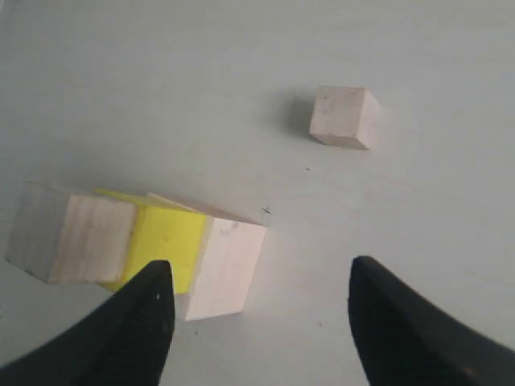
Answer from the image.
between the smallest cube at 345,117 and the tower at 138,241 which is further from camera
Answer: the smallest cube
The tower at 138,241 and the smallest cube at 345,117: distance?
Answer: 17.3 cm
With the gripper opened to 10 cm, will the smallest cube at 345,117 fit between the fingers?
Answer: yes
